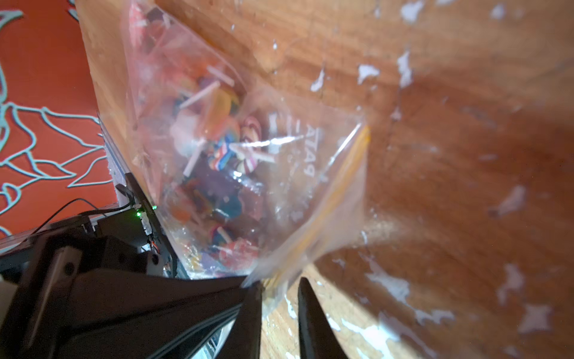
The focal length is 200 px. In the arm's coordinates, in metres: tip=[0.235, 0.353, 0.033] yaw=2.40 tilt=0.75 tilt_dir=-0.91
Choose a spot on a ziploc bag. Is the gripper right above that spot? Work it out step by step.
Ziploc bag: pixel (250, 159)
Spot straight below the gripper: (301, 271)
Gap right in the picture ≈ -0.035 m
Gap up in the picture ≈ 0.051 m
Picture right, in the arm's axes = (cos(yaw), sin(yaw)) = (cos(2.40), sin(2.40)) = (-0.737, 0.675)
Picture up, in the arm's axes = (-sin(yaw), cos(yaw)) = (-0.675, -0.737)
Move = gap right · picture right + gap up · picture up = -0.035 · (-0.737, 0.675) + 0.051 · (-0.675, -0.737) = (-0.009, -0.061) m
Goal = tip + move = (0.235, 0.353) + (-0.009, -0.061) = (0.226, 0.292) m
Length of the move = √((-0.009)² + (-0.061)²) = 0.062 m
Lined up (within 0.02 m)? 0.062 ≥ 0.02, so no
